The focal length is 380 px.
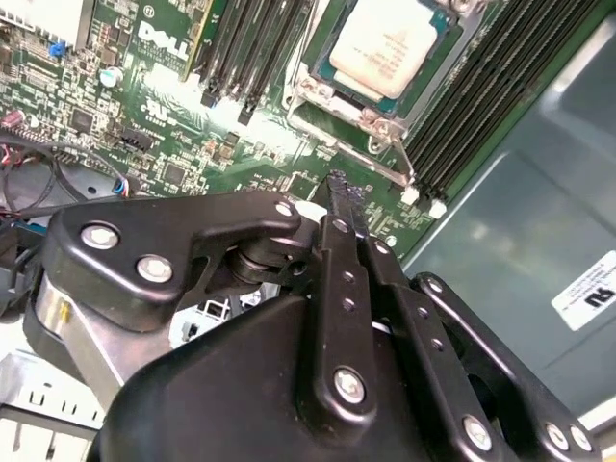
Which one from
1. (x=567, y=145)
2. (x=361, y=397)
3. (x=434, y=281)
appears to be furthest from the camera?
(x=567, y=145)

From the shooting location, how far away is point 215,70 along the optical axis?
19.7 cm

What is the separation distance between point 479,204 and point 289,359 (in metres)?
0.186

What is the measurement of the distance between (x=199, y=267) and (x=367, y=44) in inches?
5.81

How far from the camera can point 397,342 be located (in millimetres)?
89

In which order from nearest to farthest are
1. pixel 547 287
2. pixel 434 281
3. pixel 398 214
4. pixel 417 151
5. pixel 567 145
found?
pixel 434 281 < pixel 547 287 < pixel 567 145 < pixel 417 151 < pixel 398 214

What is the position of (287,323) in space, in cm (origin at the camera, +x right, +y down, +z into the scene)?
(-0.4, 2.0, 8.0)

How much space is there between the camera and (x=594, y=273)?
0.468ft

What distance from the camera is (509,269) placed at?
0.596 ft

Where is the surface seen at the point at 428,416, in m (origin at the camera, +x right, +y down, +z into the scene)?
(0.022, 0.034, 0.069)

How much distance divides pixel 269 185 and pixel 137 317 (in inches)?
7.03

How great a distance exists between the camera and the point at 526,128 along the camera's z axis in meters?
0.209

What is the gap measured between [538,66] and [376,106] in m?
0.086

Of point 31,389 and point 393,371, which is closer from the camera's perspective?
point 393,371

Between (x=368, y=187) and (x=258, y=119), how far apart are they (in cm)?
7.8

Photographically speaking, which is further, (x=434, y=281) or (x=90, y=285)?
(x=434, y=281)

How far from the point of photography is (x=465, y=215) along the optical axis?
0.229 m

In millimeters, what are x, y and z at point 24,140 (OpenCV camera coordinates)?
(-166, -52, 222)

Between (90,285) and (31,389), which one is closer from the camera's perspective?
(90,285)

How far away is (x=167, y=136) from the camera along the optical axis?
224 millimetres

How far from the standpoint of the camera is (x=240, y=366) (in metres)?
0.065

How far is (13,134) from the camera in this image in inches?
8.70
